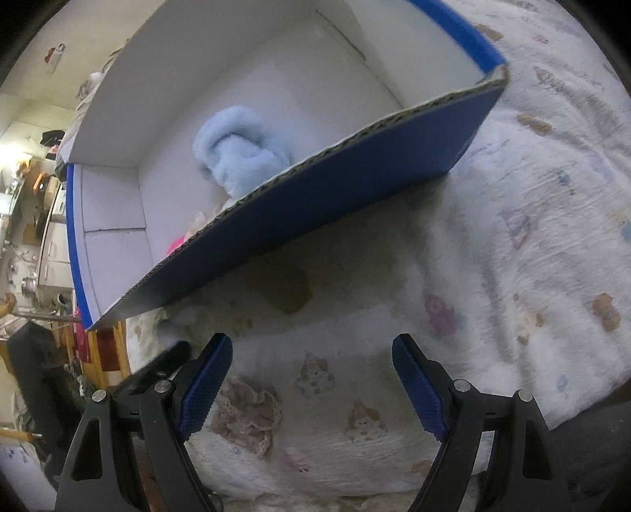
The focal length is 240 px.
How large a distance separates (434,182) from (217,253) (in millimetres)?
131

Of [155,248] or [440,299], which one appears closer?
[440,299]

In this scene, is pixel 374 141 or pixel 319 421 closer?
pixel 374 141

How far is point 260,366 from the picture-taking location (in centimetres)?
17.9

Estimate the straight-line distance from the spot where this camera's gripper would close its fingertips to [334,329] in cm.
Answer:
2.8

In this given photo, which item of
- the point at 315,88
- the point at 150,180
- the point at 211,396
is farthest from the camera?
the point at 150,180

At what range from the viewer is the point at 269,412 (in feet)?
0.529

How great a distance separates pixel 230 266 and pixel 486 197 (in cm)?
18.1

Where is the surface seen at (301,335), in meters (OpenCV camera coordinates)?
(-0.009, 0.043, 0.165)

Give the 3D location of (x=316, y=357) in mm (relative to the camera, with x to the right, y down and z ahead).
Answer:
(2, 57, 157)

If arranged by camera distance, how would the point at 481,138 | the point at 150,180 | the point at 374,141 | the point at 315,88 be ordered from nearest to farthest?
the point at 374,141 → the point at 481,138 → the point at 315,88 → the point at 150,180

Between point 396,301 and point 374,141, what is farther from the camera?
point 396,301

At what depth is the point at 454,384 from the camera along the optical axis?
0.070 metres

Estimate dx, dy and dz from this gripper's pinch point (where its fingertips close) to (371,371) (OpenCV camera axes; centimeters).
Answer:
(3.5, 2.4, 0.9)

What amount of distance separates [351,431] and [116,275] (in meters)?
0.288

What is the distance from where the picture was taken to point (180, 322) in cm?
23.8

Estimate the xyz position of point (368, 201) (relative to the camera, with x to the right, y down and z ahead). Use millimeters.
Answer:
(32, -42, 136)

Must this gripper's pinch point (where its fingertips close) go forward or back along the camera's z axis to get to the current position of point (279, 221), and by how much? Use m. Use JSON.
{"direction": "back", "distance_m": 0.034}

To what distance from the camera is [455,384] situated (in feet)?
0.232

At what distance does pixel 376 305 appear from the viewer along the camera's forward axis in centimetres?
14.3

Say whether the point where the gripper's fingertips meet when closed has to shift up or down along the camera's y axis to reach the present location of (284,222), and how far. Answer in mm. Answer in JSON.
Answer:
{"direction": "up", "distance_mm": 58}

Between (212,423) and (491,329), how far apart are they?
0.218m

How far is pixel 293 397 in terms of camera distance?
0.527 ft

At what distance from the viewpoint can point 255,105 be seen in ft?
0.581

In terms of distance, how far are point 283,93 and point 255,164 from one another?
103mm

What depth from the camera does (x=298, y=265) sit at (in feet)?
0.564

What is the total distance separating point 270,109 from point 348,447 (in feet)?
0.891
